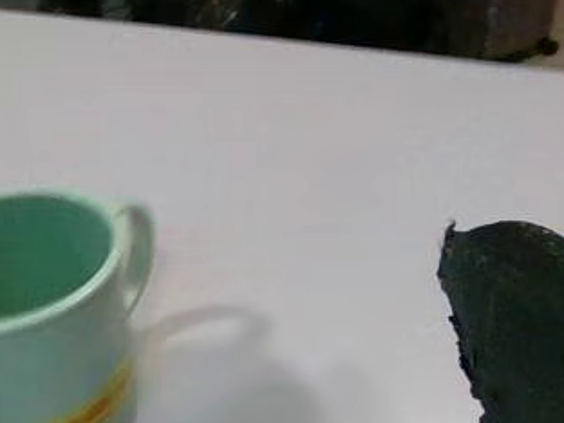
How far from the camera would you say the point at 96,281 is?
225 mm
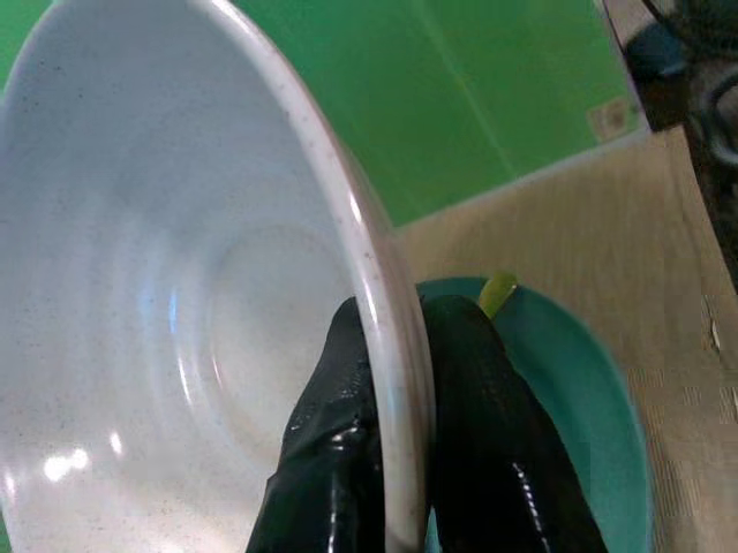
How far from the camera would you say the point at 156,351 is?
155 mm
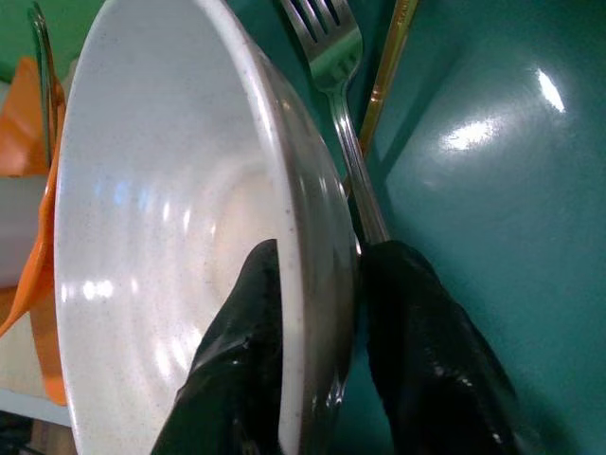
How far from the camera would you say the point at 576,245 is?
100 mm
